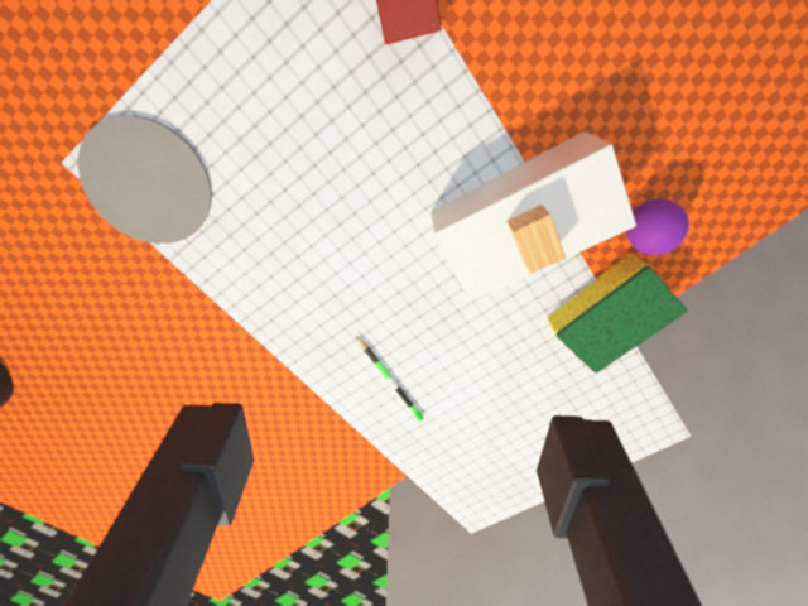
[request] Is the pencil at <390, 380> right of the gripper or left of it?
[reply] The pencil at <390, 380>? left.
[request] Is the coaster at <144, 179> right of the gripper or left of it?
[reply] The coaster at <144, 179>? left.
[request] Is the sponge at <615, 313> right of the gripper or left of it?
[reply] The sponge at <615, 313>? right.
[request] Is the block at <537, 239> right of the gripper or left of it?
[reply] The block at <537, 239>? right.
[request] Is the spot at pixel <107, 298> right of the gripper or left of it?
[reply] The spot at pixel <107, 298>? left.
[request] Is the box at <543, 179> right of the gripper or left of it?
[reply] The box at <543, 179>? right.
